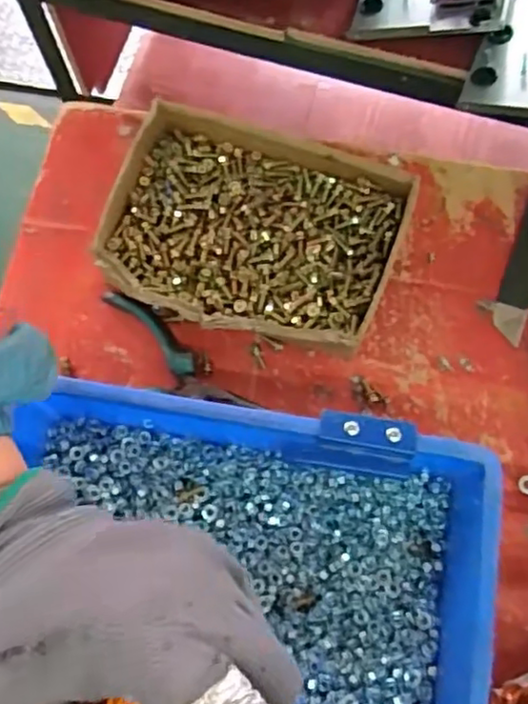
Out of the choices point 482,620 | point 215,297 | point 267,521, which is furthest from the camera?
point 215,297

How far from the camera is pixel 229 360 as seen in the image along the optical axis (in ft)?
1.598

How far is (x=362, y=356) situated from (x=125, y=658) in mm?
345

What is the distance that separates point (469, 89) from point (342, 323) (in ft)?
1.573

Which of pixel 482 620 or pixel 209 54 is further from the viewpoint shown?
pixel 209 54

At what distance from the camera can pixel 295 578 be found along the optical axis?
42.0 cm

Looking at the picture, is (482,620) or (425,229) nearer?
(482,620)

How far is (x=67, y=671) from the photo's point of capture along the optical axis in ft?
0.567

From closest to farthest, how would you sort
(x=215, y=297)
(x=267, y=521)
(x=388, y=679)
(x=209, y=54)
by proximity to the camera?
(x=388, y=679) < (x=267, y=521) < (x=215, y=297) < (x=209, y=54)

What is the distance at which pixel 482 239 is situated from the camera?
1.698 ft

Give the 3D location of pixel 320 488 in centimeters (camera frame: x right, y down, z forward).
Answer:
(3.8, 9.2, 42.9)

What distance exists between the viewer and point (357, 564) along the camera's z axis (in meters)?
0.416

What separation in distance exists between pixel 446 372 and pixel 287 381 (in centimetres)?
12.0

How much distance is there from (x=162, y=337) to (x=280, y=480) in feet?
0.459

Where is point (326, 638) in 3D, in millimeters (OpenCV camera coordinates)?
(39, 180, 397)

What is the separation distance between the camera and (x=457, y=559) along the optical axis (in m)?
0.411

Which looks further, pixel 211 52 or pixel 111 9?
pixel 211 52

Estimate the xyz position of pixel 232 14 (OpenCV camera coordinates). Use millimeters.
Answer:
(-40, -425, 832)

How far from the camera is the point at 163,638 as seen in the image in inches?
6.83

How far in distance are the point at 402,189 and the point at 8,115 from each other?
1.298m

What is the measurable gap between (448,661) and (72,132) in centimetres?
49.4

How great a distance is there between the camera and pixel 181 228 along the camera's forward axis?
1.642 feet

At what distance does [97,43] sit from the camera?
1.349 meters
